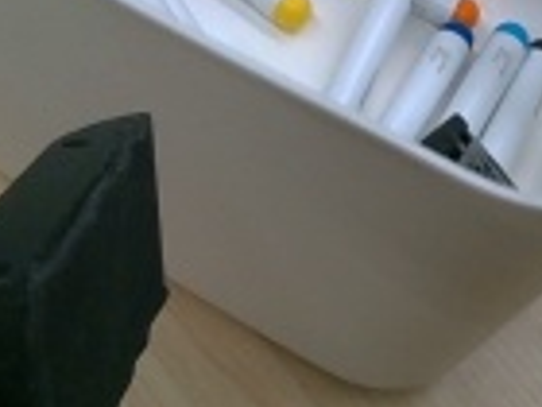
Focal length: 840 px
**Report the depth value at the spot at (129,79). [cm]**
Roughly 16.4 centimetres.

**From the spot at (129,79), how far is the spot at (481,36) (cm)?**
Roughly 19.8 centimetres.

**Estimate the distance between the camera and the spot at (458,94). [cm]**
Roughly 29.9 centimetres.

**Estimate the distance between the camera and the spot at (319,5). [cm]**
Roughly 32.4 centimetres.

